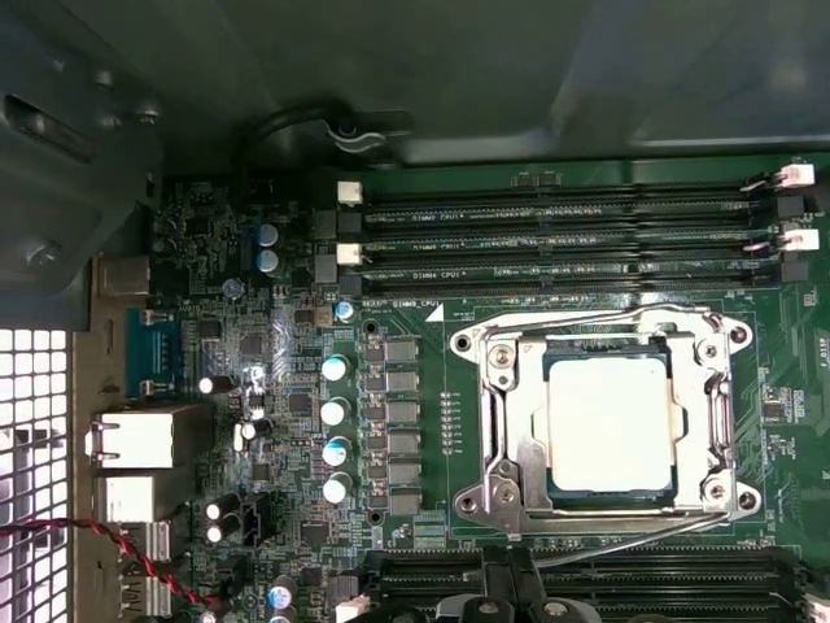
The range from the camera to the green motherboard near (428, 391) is 179 mm.
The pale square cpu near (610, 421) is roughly 40 mm across.
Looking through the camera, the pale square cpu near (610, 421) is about 168 mm away.
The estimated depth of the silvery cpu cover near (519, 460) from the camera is 171 mm.
